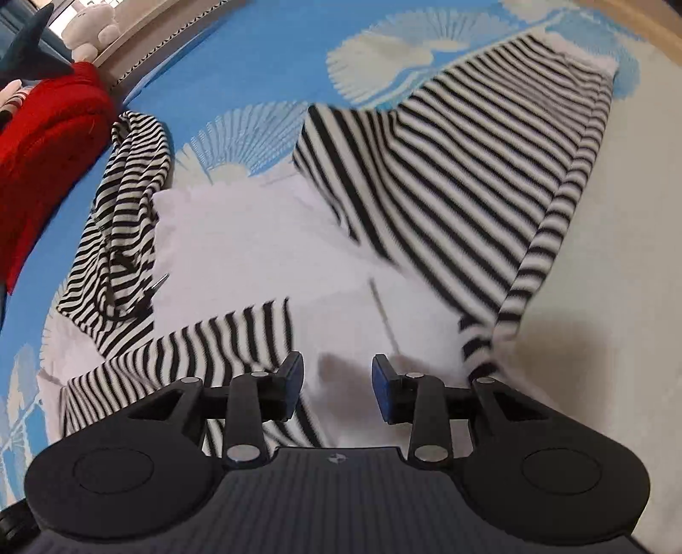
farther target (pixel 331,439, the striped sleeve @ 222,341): the striped sleeve @ 222,341
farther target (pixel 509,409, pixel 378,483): pixel 509,409
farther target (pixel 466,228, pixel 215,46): pixel 215,46
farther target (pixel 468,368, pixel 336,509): pixel 468,368
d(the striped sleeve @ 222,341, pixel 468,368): 0.173 m
